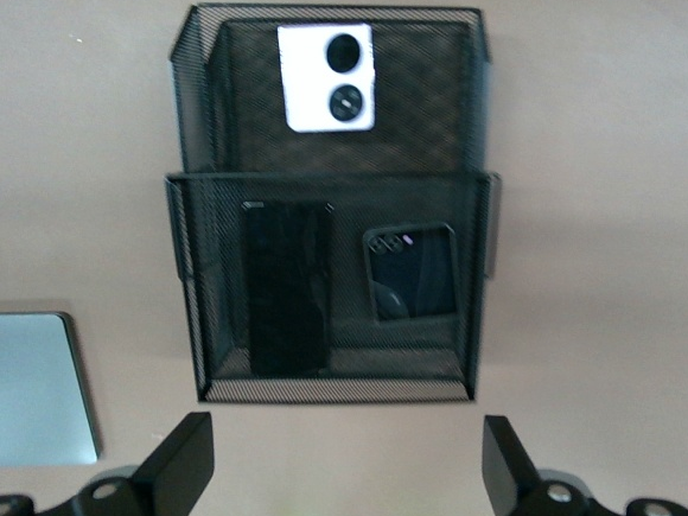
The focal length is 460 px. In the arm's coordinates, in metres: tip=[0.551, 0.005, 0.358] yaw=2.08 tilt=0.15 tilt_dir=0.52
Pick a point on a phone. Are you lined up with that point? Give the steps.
Phone: at (286, 234)
Where the gripper would land: (365, 261)
Offset right in the picture ~ -0.065 m
Offset up in the picture ~ 0.021 m
Picture right, in the arm's axes = (cos(yaw), sin(yaw)) = (cos(2.08), sin(2.08)) = (-0.487, 0.873)
Picture up, in the arm's axes = (-sin(yaw), cos(yaw)) = (-0.873, -0.487)
Move = offset right * picture right + offset up * picture up = -0.065 * (-0.487, 0.873) + 0.021 * (-0.873, -0.487) = (0.013, -0.067) m
New position = tip + move = (0.551, 0.005) + (0.013, -0.067) = (0.564, -0.062) m
Distance to move = sqrt(0.013**2 + (-0.067)**2) = 0.068 m
Lined up (within 0.02 m)? 0.068 >= 0.02, so no
